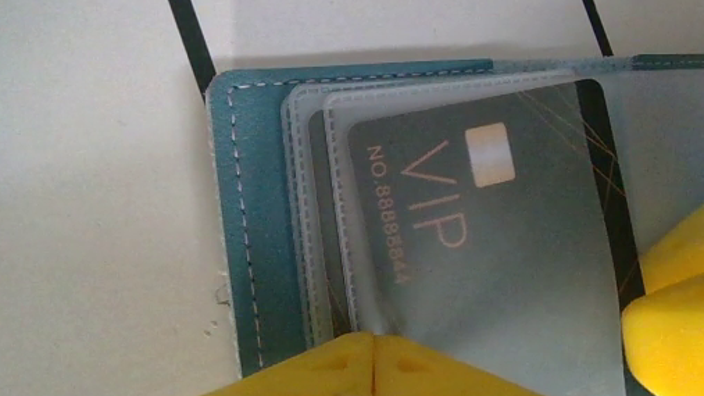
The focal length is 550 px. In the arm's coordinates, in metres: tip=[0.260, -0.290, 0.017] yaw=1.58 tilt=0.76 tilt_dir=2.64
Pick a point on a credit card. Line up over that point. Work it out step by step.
Credit card: at (476, 245)
Spot straight below the gripper: (348, 355)
Gap right in the image ≈ 0.017 m
Gap up in the image ≈ 0.020 m
Image right, in the arm's axes = (cos(yaw), sin(yaw)) = (cos(1.58), sin(1.58)) = (-0.009, 1.000)
Image up, in the arm's axes = (-sin(yaw), cos(yaw)) = (-1.000, -0.009)
Move = gap right × image right + gap up × image up = 0.017 × (-0.009, 1.000) + 0.020 × (-1.000, -0.009) = (-0.020, 0.017) m
Goal = tip + move = (0.260, -0.290) + (-0.020, 0.017) = (0.240, -0.273) m
Distance to move = √((-0.020)² + 0.017²) = 0.026 m
Lined up before the move (within 0.02 m)? 0.026 ≥ 0.02, so no
